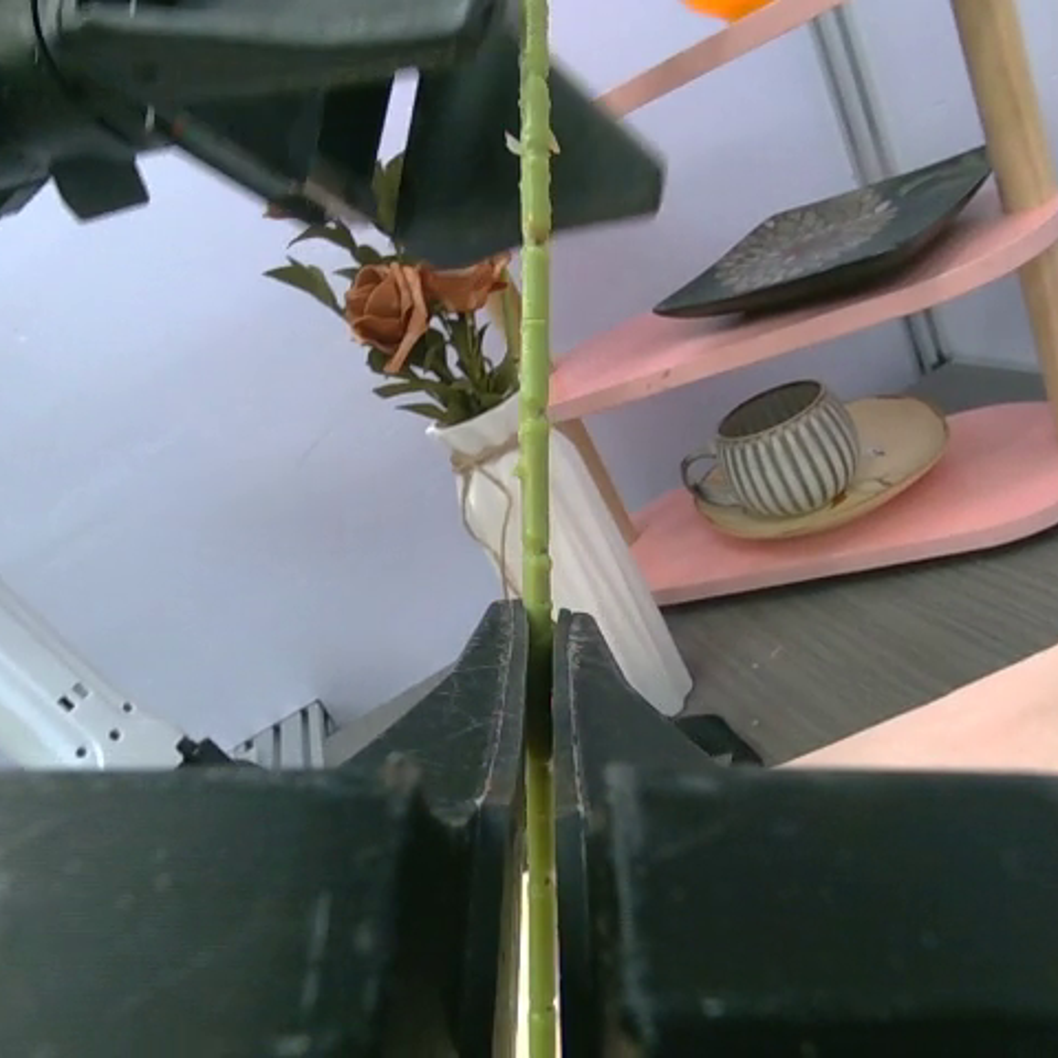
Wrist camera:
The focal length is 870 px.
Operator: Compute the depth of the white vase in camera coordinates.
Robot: Roughly 0.522 meters
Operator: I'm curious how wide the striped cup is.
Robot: Roughly 0.104 meters
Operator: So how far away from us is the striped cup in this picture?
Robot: Roughly 0.596 meters
